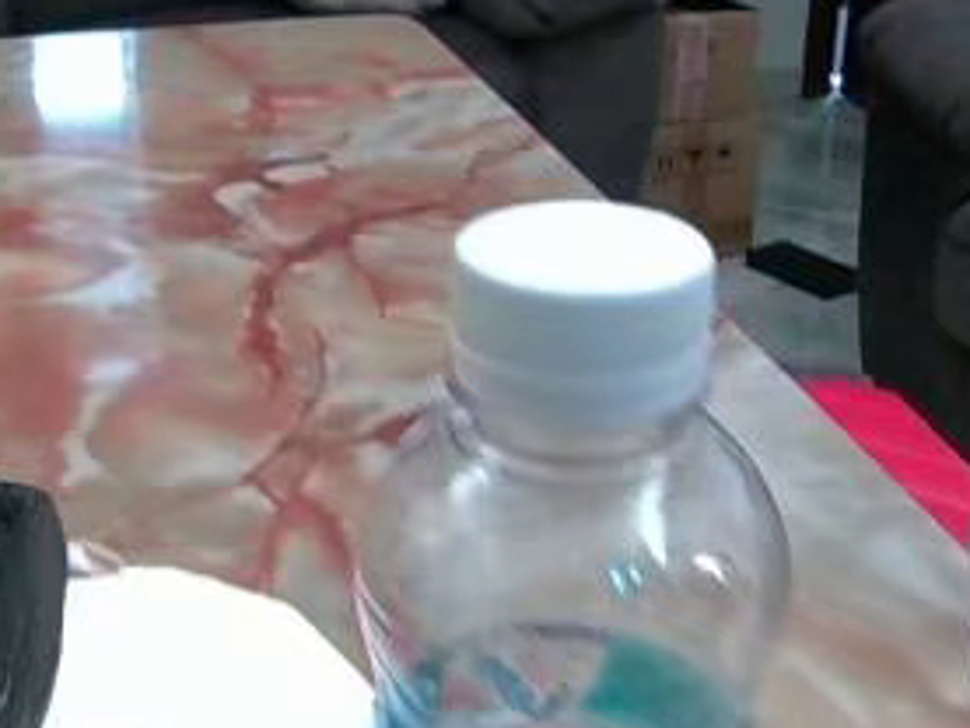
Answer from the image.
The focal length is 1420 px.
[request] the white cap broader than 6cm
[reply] No.
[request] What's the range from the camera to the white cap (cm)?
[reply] 14cm.
